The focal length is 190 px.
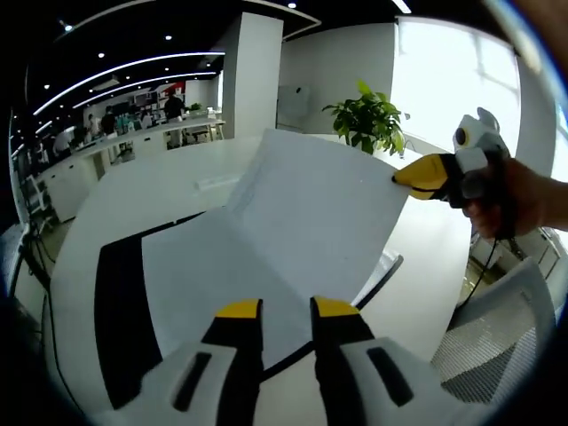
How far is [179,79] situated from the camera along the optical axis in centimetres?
420.8

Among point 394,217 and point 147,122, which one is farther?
point 147,122

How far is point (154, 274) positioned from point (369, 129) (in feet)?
2.791

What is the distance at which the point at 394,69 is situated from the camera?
158.5 centimetres

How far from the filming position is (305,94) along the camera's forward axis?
9.043 ft

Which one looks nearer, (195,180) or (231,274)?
(231,274)

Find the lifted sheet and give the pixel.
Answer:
(319, 214)

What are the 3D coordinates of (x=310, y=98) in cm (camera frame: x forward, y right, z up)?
(278.2, 41.1, 196.9)

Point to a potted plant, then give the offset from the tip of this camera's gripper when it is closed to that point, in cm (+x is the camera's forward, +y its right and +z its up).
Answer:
(368, 124), offset (56.2, 34.7, 43.5)

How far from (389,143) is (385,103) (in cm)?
19.8

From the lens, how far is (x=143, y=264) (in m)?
0.230

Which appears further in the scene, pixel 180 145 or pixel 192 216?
pixel 180 145

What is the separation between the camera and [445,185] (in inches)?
4.60

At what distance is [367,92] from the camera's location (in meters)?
0.698

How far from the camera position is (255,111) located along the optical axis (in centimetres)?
260.0

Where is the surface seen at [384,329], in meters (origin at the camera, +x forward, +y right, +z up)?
(0.177, 0.123, -0.146)

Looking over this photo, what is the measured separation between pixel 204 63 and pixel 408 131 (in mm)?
6382

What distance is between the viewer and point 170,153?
2.537 feet

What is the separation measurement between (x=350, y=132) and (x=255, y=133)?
2407mm
